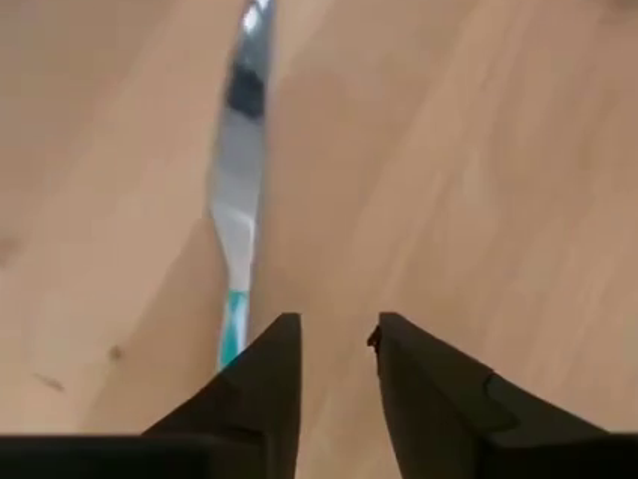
As for the knife @ 238,173 and the point at 593,85, the farther away is the point at 593,85.
As for the point at 53,271 and the point at 495,314, the farther away is the point at 495,314.
Measured point to point, the knife @ 238,173 and the point at 53,271 are 2.8 in apart.
The camera sees the point at 325,205 at a depth of 6.9 in.
The picture puts the point at 262,279 at a depth of 6.6 in.
The camera sees the point at 238,45 at a depth of 6.9 in.
Relative to the camera, the point at 2,329 sits at a depth of 6.0 in.
